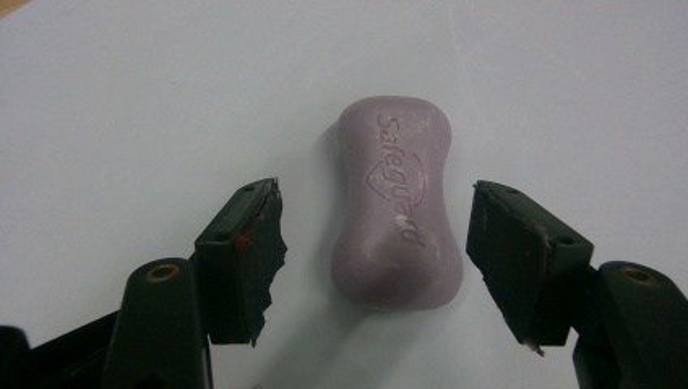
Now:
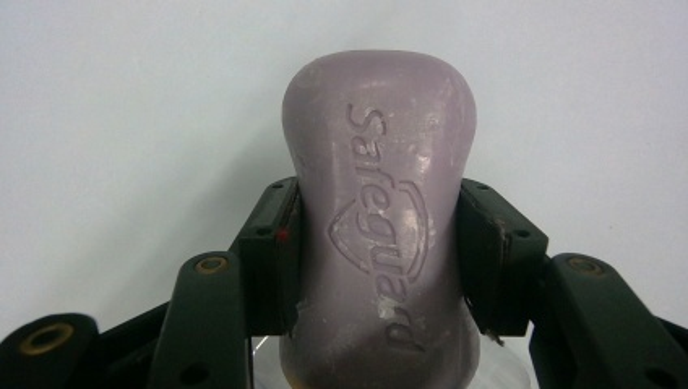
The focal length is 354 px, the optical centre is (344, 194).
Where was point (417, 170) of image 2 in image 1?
moved
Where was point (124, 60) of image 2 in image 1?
[89, 173]
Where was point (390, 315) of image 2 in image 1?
moved
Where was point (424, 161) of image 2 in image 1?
moved
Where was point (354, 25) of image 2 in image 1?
hidden
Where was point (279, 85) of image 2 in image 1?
hidden
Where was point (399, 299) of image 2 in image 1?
moved
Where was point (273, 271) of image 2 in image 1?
on the gripper
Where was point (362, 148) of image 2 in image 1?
moved
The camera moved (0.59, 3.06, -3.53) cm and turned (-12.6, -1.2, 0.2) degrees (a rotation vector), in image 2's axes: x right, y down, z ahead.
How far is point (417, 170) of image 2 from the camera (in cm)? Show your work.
Match in image 1: it moved, so can't triangulate
Depth: about 7.3 cm
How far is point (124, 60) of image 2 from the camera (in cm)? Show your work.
Match in image 1: (89, 173)
Lens distortion: small
Corrected for the turn = (89, 173) rotated by (12.6, 1.2, -0.2) degrees = (91, 94)
Shift in y = 94 - 60 = 34 px
Pixels from centre = 94 - 194 = -100 px
Depth = (focal length * move down - pixels from centre * move ahead) / shift = (354 * 3.06 - (-100) * (-3.53)) / 34 = (1083.24 - 353) / 34 = 730.24 / 34 = 21.5 cm
